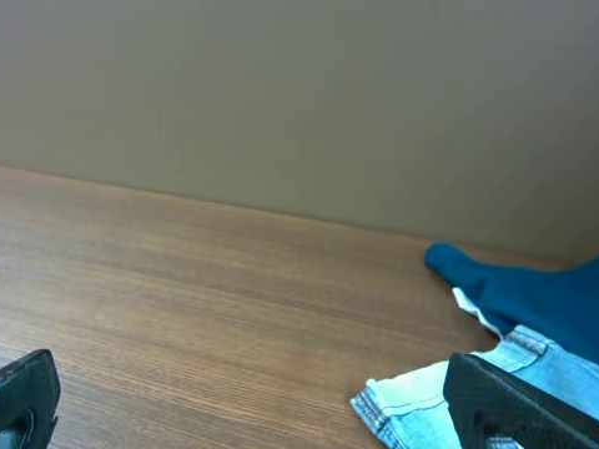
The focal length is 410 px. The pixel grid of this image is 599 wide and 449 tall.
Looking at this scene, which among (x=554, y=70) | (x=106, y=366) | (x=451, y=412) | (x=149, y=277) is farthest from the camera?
(x=554, y=70)

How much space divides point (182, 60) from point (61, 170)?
0.980ft

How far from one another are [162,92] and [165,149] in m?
0.08

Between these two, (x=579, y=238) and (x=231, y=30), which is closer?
(x=231, y=30)

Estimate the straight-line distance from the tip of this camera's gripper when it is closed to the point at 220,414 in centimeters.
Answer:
23.5

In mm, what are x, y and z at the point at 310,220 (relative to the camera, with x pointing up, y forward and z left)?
(7, 629, -15)

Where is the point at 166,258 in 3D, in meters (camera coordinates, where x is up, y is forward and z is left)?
(-0.042, 0.477, 0.161)

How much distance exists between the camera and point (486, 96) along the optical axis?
0.51 m

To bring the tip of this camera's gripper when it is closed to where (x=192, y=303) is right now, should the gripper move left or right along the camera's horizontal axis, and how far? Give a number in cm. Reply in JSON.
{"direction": "left", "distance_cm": 10.1}

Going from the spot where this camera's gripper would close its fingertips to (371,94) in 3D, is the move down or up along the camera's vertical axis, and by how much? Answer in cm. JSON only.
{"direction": "up", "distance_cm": 20.2}

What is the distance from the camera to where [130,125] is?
596 mm

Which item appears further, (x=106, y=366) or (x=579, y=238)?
(x=579, y=238)

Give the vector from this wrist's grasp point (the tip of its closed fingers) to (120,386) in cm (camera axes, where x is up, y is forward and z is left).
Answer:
(-9.2, 20.9, 13.0)

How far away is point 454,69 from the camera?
0.50m

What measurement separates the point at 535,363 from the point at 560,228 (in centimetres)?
28.5

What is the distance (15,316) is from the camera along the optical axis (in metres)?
0.35

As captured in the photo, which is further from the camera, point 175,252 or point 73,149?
point 73,149

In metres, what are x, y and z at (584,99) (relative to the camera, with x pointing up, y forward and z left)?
(0.146, 0.502, -0.331)

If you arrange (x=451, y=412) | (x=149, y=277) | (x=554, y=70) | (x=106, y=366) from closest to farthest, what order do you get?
(x=451, y=412) → (x=106, y=366) → (x=149, y=277) → (x=554, y=70)

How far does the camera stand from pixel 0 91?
0.60 m

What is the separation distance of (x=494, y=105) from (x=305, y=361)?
0.39 metres

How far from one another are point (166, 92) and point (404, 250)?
15.99 inches

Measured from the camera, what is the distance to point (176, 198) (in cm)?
63.7

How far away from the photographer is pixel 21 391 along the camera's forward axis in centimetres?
7.5

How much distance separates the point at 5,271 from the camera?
0.41 m

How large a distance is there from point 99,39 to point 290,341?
49.0 centimetres

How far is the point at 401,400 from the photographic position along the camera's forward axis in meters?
0.32
